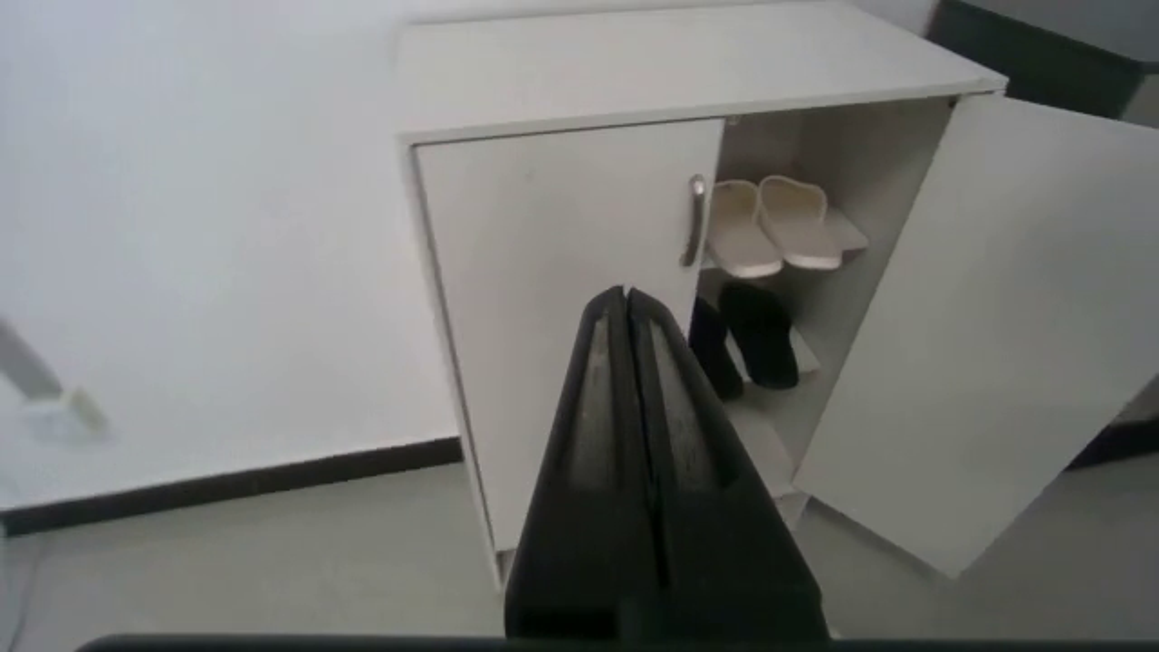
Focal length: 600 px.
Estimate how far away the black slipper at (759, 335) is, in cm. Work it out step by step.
True size ~ 8.1 cm
Opposite edges: (739, 345), (790, 321)
Size in pixels = sqrt((790 - 739)**2 + (345 - 321)**2) = 56 px
Distance = focal length * true size / size in pixels = 600 * 8.1 / 56 = 86.8 cm
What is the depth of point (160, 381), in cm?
82.0
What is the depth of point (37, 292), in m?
0.70
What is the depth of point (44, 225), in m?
0.65
